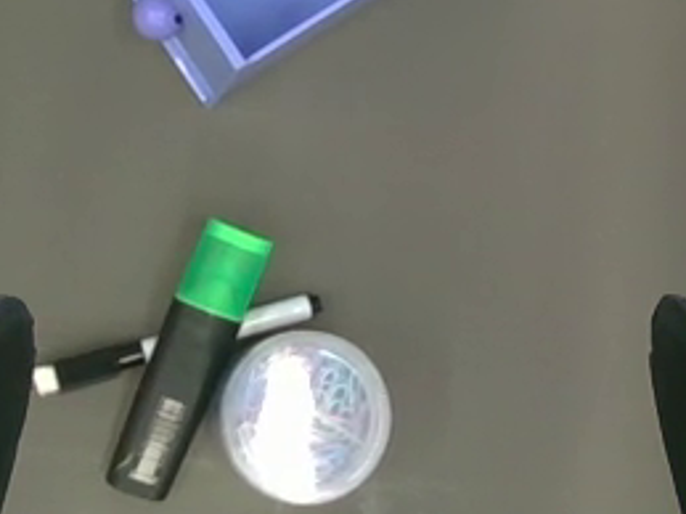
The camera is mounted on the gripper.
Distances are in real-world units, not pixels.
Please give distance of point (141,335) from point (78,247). 1.6 in.
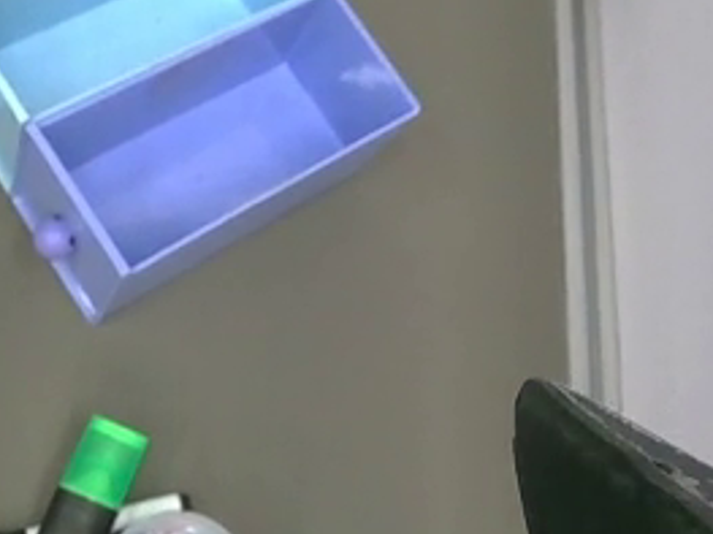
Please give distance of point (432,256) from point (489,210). 1.8 in.
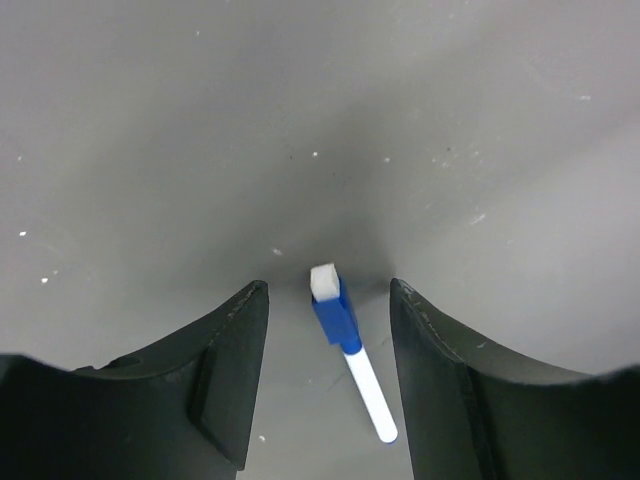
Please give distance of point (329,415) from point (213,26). 6.9 in.
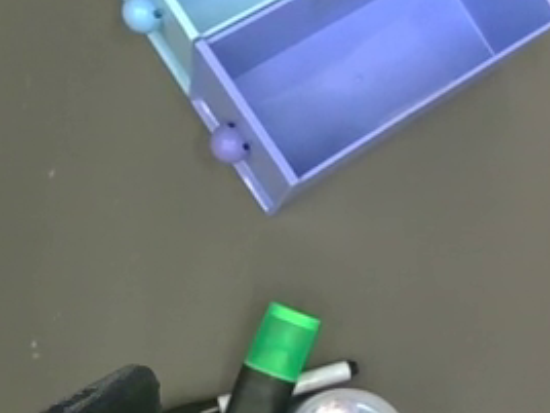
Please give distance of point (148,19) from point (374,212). 5.8 in.
